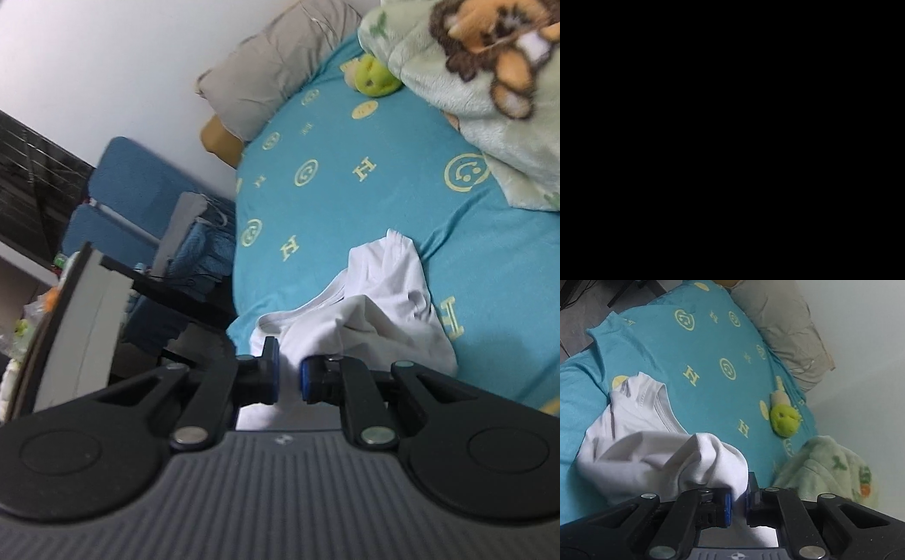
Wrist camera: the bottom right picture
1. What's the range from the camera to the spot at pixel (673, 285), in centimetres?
129.9
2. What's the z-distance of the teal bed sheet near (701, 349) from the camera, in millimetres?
702
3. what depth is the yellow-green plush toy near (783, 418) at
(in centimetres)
90.9
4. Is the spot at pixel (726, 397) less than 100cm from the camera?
yes
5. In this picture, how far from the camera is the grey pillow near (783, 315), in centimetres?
117.1
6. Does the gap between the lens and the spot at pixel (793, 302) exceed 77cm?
yes
